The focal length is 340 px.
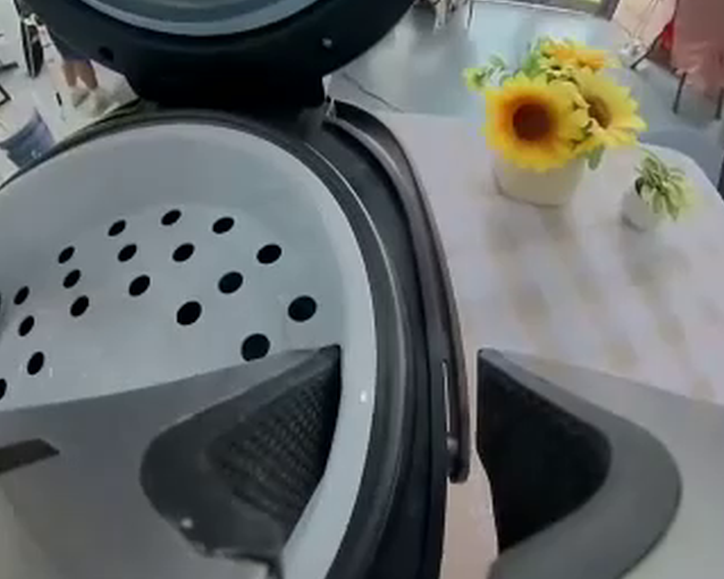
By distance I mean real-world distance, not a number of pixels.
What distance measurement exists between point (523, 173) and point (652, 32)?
252.8 centimetres

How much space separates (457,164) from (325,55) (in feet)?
0.931

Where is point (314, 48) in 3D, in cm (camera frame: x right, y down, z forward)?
(-2.5, -10.5, 13.0)

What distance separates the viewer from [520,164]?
0.274 m

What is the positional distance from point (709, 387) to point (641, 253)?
15.6cm

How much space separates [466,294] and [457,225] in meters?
0.077

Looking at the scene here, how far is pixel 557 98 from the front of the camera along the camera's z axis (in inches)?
9.16

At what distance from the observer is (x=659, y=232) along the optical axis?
1.023 feet

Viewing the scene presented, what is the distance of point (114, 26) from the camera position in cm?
13.2

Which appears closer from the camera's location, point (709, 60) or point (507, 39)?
point (709, 60)

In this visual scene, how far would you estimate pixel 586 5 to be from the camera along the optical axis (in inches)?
80.54

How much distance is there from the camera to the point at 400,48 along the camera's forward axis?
1.807 meters

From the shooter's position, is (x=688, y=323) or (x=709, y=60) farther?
(x=709, y=60)

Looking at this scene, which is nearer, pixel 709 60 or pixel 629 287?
pixel 629 287

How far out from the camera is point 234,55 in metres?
0.138

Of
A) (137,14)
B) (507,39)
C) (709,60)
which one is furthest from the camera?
(507,39)

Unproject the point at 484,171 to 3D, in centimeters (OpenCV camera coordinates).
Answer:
(14.5, -13.6, 37.3)

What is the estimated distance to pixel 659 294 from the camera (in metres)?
0.284

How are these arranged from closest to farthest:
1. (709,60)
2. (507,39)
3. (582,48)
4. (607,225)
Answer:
(582,48), (607,225), (709,60), (507,39)

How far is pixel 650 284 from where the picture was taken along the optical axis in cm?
29.0

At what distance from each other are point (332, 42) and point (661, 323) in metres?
0.372

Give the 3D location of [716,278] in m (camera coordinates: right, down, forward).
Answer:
(0.395, 0.016, 0.279)

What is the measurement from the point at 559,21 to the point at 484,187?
3.043 meters
